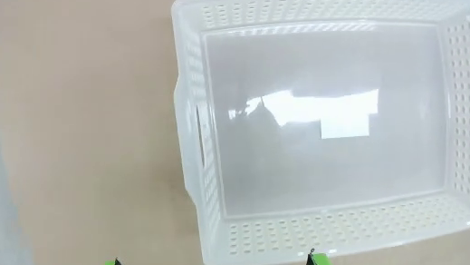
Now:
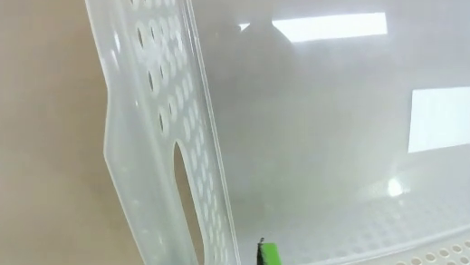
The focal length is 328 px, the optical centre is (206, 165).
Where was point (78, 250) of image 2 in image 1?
[127, 193]
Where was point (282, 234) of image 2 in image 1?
[250, 186]
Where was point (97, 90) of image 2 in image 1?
[158, 95]
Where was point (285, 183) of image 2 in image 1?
[251, 152]
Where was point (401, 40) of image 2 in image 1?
[311, 76]
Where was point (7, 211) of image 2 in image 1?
[86, 164]
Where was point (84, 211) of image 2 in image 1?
[138, 164]
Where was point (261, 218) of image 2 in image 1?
[237, 174]
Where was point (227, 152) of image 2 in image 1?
[220, 132]
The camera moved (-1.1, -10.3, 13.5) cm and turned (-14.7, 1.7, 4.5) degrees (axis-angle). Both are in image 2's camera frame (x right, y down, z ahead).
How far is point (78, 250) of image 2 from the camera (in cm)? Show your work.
In image 1: (127, 193)
Lens distortion: too large to triangulate
Depth ≈ 19.3 cm
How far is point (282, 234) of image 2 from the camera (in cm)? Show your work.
In image 1: (250, 186)
Lens distortion: small
Corrected for the turn = (250, 186) rotated by (14.7, -1.7, -4.5) degrees = (239, 98)
Disparity in y = 98 − 234 = -136 px
Pixels from centre = 98 − 165 = -67 px
Depth = (focal length × move down − pixels from centre × move ahead) ÷ disparity = (328 × (-10.3) − (-67) × 13.5) ÷ (-136) = (-3378.4 − (-904.5)) ÷ (-136) = -2473.9 ÷ (-136) = 18.2 cm
